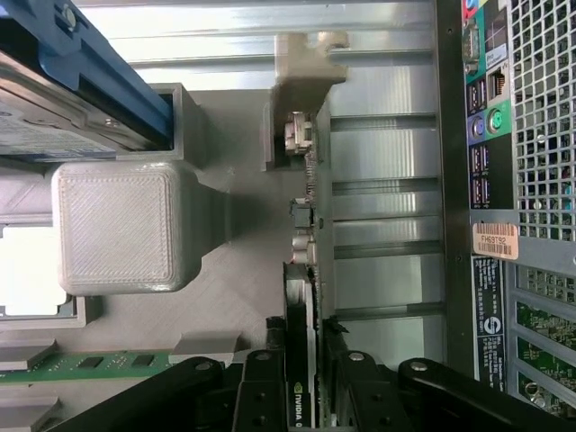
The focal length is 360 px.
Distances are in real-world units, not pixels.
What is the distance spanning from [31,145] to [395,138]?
193mm

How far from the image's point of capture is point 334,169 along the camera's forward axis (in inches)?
8.64

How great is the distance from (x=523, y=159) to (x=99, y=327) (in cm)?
24.5

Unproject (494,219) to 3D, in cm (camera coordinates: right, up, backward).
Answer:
(10.8, 0.1, -18.3)

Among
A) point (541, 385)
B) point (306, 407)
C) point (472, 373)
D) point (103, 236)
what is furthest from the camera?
point (472, 373)

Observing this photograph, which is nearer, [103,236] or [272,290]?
[103,236]

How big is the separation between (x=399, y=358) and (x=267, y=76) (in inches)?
7.68

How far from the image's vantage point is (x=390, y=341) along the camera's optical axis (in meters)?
0.22

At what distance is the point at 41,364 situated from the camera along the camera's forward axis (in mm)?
195

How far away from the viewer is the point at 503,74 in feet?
0.56

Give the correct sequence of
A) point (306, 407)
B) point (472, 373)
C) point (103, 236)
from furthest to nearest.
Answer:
point (472, 373)
point (306, 407)
point (103, 236)

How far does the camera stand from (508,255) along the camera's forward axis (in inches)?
6.84

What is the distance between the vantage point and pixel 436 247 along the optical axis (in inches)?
8.73

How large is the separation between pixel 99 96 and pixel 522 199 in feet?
0.58

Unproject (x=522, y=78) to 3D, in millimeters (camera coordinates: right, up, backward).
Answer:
(105, 63, -157)

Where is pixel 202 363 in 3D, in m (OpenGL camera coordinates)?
(-0.024, -0.040, -0.099)

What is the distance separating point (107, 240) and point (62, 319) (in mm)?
164

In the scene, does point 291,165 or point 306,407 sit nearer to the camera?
point 306,407

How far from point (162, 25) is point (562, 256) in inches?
9.51

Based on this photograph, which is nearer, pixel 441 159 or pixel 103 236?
pixel 103 236

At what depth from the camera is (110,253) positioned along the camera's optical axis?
0.07 metres

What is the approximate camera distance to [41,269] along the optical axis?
0.19 meters

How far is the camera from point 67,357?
0.669ft
